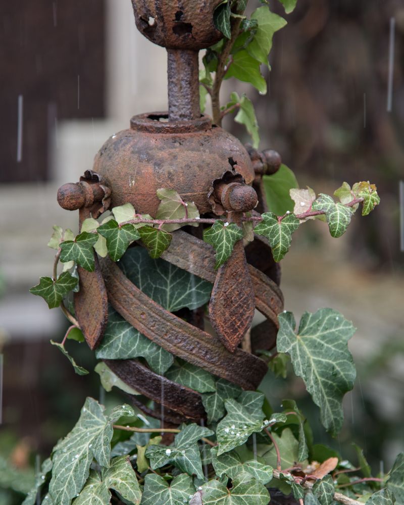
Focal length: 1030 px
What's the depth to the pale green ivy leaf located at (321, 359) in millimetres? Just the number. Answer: 734
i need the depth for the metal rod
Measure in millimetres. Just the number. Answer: 739
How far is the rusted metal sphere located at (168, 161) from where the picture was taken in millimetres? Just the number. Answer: 705
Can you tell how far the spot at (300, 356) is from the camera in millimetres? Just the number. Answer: 728
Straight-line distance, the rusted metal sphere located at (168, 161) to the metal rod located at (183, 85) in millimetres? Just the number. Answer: 68
